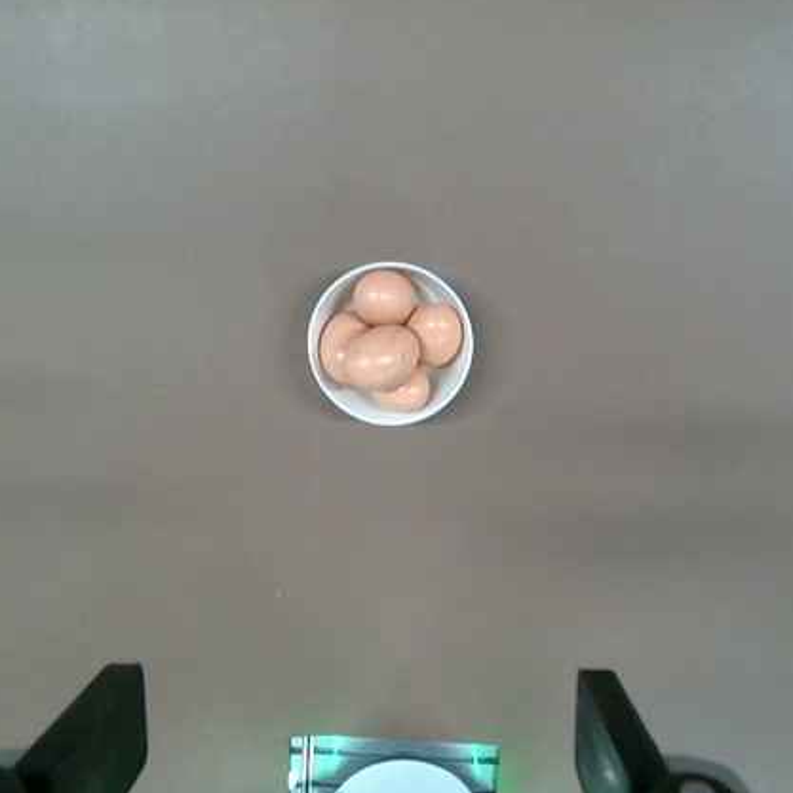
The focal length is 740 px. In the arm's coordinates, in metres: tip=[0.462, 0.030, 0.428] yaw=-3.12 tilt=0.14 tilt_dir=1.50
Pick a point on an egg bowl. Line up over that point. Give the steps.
Egg bowl: at (445, 377)
Spot straight below the gripper: (400, 371)
Error right in the picture ≈ 0.033 m
Error up in the picture ≈ -0.014 m
Picture right, in the arm's axes = (cos(yaw), sin(yaw)) = (cos(-3.12), sin(-3.12)) = (-1.000, -0.022)
Picture up, in the arm's axes = (-sin(yaw), cos(yaw)) = (0.022, -1.000)
Move = error right * picture right + error up * picture up = 0.033 * (-1.000, -0.022) + (-0.014) * (0.022, -1.000) = (-0.033, 0.013) m
New position = tip + move = (0.462, 0.030) + (-0.033, 0.013) = (0.429, 0.043) m
Length of the move = sqrt((-0.033)^2 + 0.013^2) = 0.035 m
Lined up before moving (within 0.02 m)? 0.035 >= 0.02, so no
